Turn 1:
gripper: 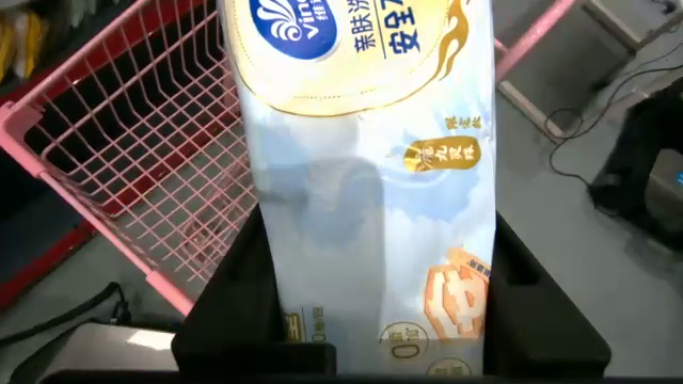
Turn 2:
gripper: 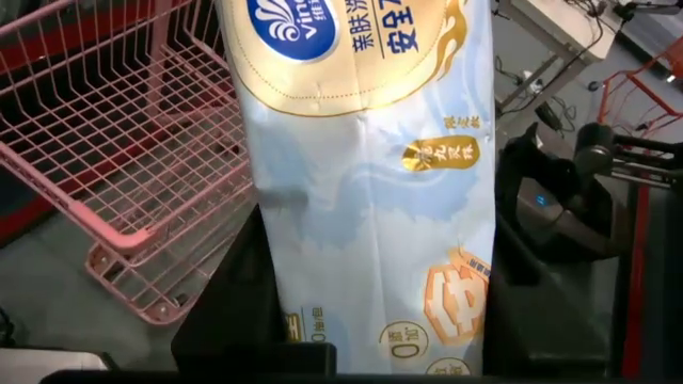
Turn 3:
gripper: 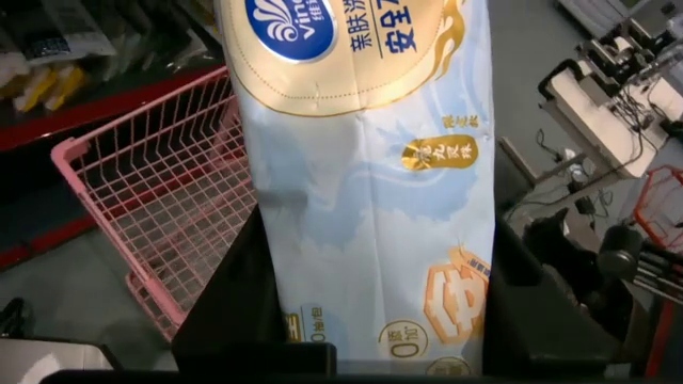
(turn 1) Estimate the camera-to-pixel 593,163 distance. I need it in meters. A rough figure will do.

1.3 m

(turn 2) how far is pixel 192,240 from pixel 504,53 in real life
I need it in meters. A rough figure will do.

2.2 m

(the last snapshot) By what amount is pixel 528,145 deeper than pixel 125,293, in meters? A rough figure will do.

1.1 m

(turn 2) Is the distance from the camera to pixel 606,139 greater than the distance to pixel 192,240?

yes

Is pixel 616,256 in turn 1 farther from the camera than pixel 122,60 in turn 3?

yes

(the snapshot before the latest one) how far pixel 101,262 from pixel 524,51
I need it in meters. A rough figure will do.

2.6 m

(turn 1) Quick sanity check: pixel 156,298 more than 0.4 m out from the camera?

yes

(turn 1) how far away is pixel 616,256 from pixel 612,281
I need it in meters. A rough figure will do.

0.1 m

